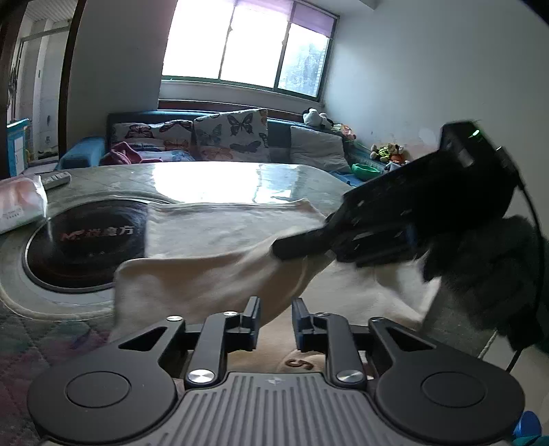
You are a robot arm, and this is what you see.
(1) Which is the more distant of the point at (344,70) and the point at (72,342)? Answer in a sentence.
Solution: The point at (344,70) is further.
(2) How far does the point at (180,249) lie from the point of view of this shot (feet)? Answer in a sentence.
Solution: It's about 1.0 ft away.
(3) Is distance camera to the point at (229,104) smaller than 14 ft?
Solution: yes
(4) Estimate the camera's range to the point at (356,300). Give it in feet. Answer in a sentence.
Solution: Its depth is about 0.9 ft.
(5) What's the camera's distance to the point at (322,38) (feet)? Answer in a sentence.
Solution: It's roughly 8.4 ft from the lens.
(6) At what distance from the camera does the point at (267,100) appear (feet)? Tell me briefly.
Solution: Looks like 8.7 ft.
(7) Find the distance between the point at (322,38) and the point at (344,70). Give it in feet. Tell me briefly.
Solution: roughly 2.0 ft
